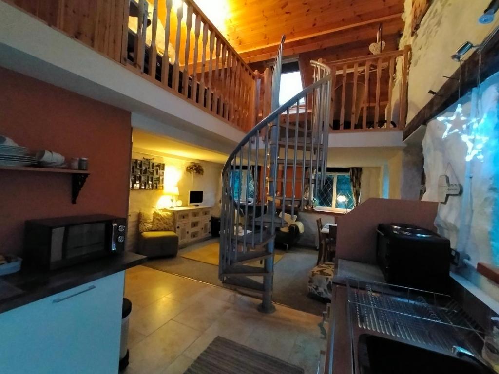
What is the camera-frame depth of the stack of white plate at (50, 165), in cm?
143.5
